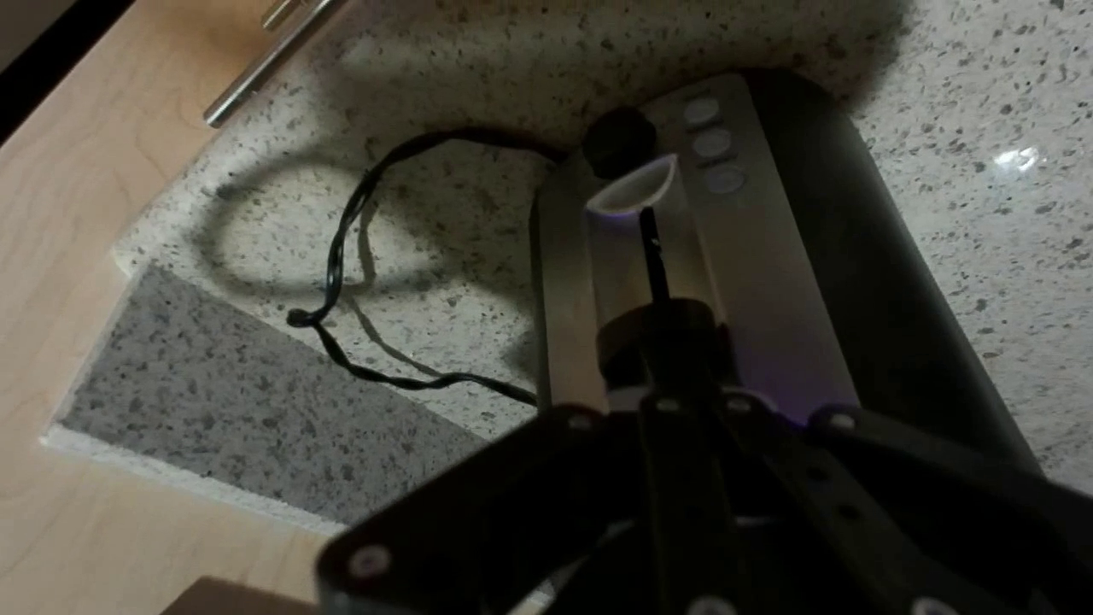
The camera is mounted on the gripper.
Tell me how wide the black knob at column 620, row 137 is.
28 mm
